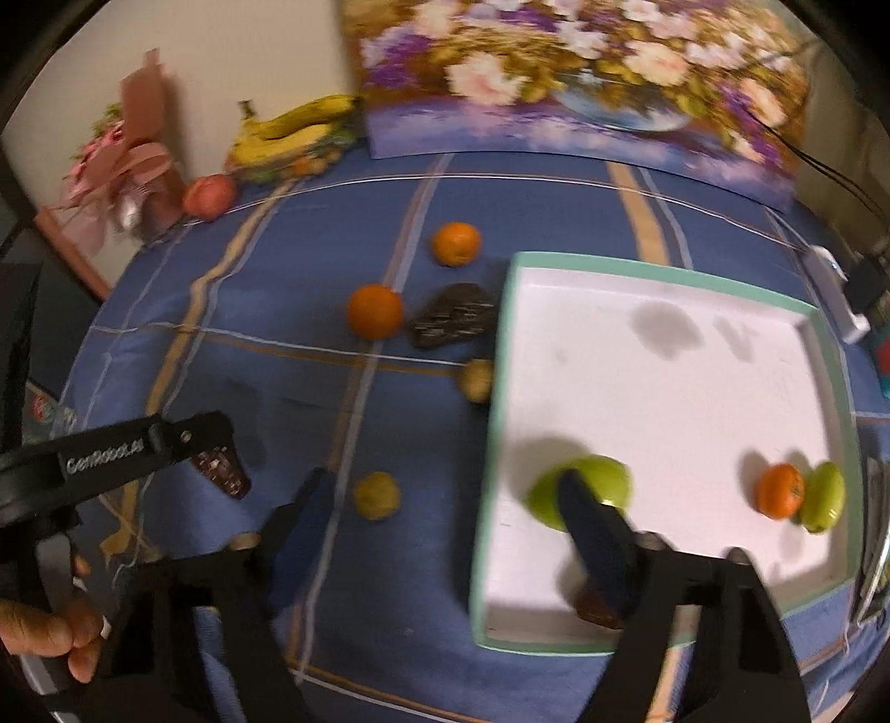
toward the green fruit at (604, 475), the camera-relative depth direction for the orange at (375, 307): closer
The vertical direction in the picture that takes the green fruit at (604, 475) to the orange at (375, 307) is up.
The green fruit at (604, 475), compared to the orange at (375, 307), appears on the right side in the image.
